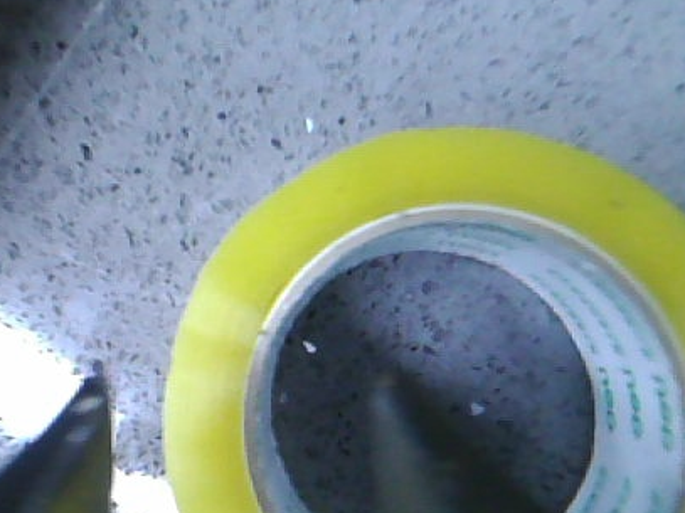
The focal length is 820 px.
Centering the tool tip on the tape at (662, 320) calls for a sideways translation of 7.7cm right.
The remaining forward travel before the fingers are even with the tape at (662, 320) is 3.4cm.
